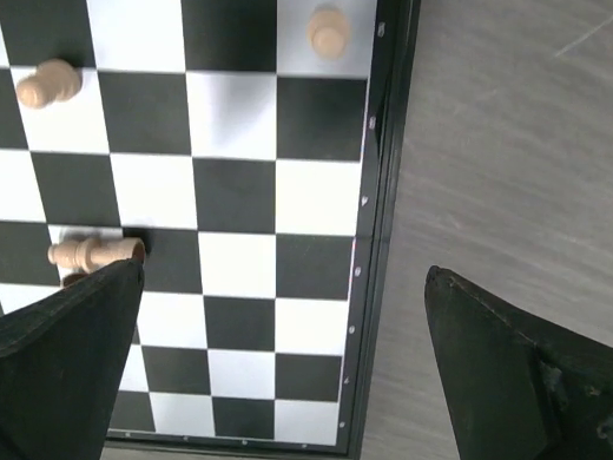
Question: The spot at (580, 446) or the spot at (490, 146): which one is nearer the camera?
Answer: the spot at (580, 446)

Question: Looking at this photo, what's the depth of the spot at (349, 203)?
Answer: approximately 22.3 centimeters

Question: How long would a straight line from the spot at (172, 103) to the spot at (133, 416) be?
Answer: approximately 19.4 centimeters

Question: The spot at (133, 416) and the spot at (203, 139): which of them is farther from the lens?
Answer: the spot at (133, 416)

Question: Can you tell how far the spot at (172, 103) is from the camera?
Answer: approximately 20.3 centimeters

Question: How far does the spot at (434, 4) lie from the point of view of this shot?
Answer: approximately 20.1 centimeters

Question: Measure the straight-line distance from the spot at (580, 446) to the spot at (203, 139).
Answer: approximately 17.4 centimeters

